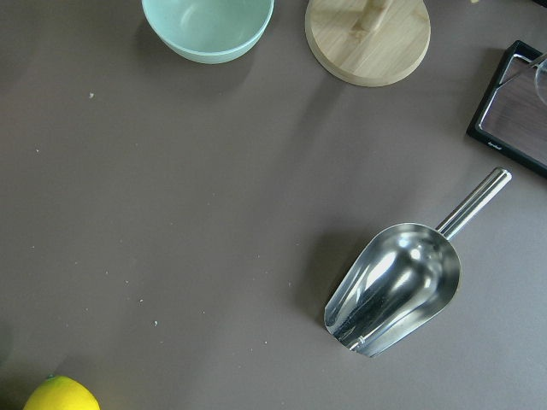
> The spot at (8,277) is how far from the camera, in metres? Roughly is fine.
About 0.40m
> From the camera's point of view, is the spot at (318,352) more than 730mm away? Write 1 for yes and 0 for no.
0
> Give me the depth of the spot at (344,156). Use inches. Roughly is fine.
About 18in
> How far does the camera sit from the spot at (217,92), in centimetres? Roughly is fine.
About 45cm
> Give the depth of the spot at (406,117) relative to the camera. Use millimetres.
About 458mm
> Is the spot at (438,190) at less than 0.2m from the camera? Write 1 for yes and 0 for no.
0
